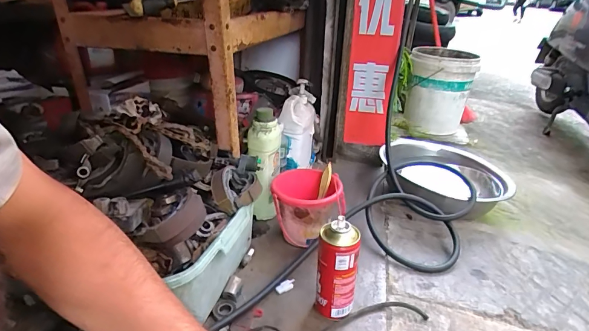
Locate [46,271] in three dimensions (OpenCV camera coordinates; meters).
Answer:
(-0.216, 0.093, 0.317)

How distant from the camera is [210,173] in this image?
0.666 metres

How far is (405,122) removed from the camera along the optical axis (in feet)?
5.915

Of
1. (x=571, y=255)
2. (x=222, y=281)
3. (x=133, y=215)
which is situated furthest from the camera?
(x=571, y=255)

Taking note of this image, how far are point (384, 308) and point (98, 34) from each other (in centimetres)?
76.5

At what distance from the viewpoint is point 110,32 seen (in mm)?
723

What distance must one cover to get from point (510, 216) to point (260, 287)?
0.804 m

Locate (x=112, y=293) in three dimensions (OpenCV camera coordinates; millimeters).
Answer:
(-162, 113, 323)

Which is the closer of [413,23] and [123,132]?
[123,132]

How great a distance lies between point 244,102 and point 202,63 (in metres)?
0.188

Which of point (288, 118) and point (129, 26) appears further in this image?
point (288, 118)

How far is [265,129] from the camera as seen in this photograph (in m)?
0.789

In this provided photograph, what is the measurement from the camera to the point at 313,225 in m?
0.771

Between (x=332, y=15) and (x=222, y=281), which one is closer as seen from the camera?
(x=222, y=281)

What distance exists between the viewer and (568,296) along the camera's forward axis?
77.0 centimetres

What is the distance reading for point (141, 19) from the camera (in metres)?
0.670

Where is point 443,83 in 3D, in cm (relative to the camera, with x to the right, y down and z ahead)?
(72.1, -39.9, 176.0)

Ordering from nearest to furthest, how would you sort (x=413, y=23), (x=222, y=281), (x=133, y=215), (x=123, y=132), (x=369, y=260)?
1. (x=133, y=215)
2. (x=123, y=132)
3. (x=222, y=281)
4. (x=369, y=260)
5. (x=413, y=23)

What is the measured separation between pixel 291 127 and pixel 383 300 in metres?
0.486

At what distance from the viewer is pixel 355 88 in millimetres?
1127

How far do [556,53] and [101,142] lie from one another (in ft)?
9.119

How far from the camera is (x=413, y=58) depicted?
1710 millimetres

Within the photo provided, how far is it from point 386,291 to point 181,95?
2.944ft
